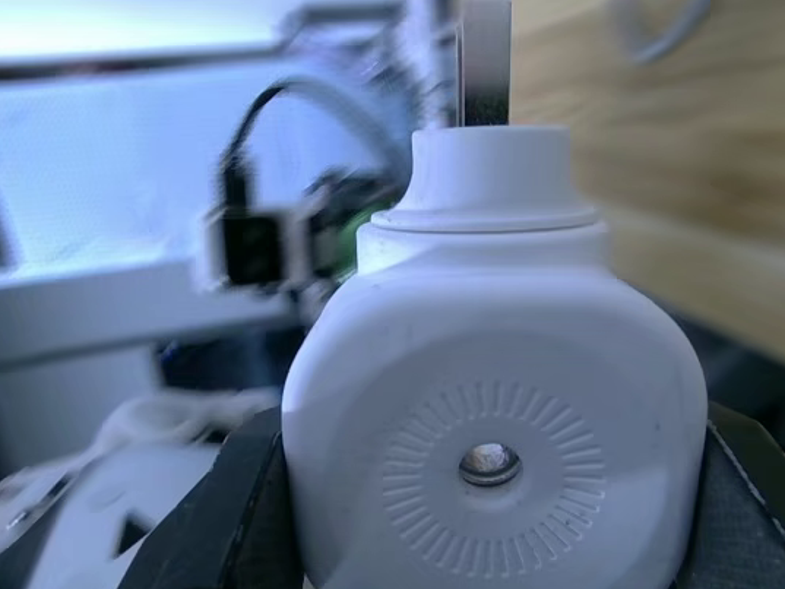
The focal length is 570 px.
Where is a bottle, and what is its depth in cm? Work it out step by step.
Pixel: (496, 407)
Opposite edges: (285, 386), (703, 386)
Apparent span = 703 - 285 = 418 px
Actual span ≈ 5.4 cm
Depth = focal length × actual span / apparent span = 570 × 5.4 / 418 = 7.4 cm
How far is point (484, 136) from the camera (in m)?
0.07
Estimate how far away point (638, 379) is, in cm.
7.2
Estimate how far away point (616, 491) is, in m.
0.08
